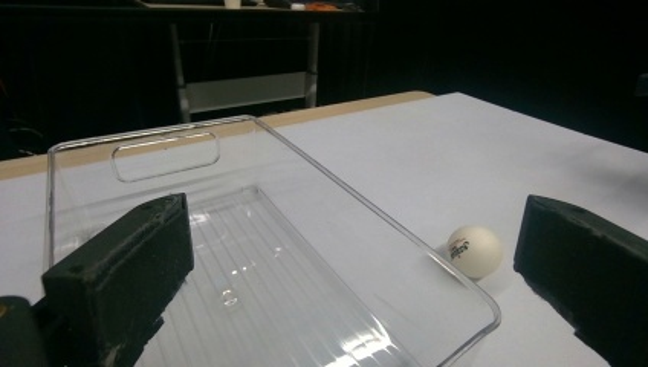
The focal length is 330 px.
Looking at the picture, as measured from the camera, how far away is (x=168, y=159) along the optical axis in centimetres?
30.4

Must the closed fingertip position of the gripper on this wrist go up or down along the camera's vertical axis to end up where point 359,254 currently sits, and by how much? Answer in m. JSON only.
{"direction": "down", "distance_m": 0.042}

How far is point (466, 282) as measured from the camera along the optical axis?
153 mm

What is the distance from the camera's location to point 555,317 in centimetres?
23.8

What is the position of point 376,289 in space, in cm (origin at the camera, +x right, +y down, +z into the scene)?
(3.6, 7.3, 23.0)

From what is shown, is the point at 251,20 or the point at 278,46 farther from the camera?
the point at 278,46

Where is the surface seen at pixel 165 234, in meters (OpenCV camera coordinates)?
(-0.036, 0.012, 0.075)

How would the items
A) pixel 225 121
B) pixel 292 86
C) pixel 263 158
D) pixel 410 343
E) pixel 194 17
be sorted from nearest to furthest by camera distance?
pixel 410 343 < pixel 225 121 < pixel 263 158 < pixel 194 17 < pixel 292 86

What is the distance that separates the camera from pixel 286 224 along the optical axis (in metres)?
0.303

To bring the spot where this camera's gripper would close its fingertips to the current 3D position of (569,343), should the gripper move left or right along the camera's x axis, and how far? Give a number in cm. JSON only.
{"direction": "right", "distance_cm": 15.5}

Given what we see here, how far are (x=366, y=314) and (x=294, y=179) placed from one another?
119mm

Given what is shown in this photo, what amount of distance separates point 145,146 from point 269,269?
0.152 metres

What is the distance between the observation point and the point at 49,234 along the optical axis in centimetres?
16.8

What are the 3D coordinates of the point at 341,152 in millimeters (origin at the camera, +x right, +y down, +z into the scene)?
(23, -42, 445)

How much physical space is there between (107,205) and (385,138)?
0.360m

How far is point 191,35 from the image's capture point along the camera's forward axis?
1563 millimetres

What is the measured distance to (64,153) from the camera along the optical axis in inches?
9.55

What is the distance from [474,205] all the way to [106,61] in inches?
51.77

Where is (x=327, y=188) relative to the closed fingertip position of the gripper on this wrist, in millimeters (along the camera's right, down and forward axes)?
(-7, -4, 122)

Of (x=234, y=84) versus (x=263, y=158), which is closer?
(x=263, y=158)

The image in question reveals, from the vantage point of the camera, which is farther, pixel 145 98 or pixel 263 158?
pixel 145 98

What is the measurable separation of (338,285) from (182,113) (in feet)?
4.987

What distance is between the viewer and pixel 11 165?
0.383 meters

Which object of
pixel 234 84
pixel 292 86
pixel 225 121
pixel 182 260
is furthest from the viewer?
pixel 292 86

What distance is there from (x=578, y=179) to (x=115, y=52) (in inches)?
54.26

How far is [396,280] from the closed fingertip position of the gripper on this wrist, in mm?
109

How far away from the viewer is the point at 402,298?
20.4 cm
